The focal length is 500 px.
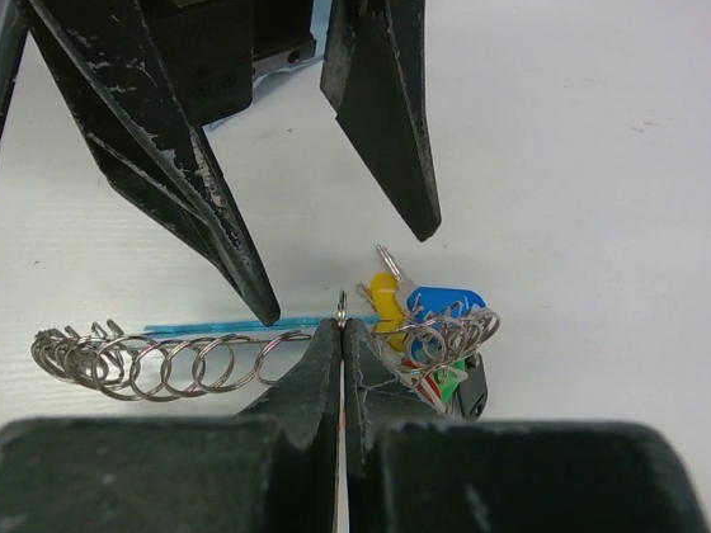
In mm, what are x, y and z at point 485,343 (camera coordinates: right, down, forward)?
(75, 44, 285)

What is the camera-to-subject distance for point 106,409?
0.780 feet

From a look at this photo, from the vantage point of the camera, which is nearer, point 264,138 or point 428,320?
point 428,320

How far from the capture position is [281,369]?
26.0 centimetres

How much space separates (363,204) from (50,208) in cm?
18.3

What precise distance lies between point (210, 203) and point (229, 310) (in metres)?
0.149

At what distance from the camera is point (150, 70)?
0.369 feet

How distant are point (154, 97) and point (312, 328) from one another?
0.174 metres

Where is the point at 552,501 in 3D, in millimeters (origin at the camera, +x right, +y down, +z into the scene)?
(12, 15, 30)

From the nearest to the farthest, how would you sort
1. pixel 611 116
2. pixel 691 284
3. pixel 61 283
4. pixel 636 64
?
pixel 61 283 < pixel 691 284 < pixel 611 116 < pixel 636 64

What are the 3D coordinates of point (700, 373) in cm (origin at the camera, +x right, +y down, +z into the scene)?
(20.9, 6.5, 30.0)

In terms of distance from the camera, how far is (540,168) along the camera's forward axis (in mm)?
352

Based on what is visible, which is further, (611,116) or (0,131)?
(611,116)

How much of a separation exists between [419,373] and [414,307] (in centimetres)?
4.3

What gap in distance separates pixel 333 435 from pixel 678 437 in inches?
11.49

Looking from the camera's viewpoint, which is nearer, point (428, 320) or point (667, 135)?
point (428, 320)

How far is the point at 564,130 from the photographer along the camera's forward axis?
372mm

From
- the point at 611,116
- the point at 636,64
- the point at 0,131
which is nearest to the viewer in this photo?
the point at 0,131

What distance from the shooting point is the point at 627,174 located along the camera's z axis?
0.363 metres

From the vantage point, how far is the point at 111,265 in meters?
0.270

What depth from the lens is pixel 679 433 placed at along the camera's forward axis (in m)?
0.281

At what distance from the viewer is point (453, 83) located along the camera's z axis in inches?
14.76

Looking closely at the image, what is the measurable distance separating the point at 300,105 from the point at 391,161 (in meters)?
0.192
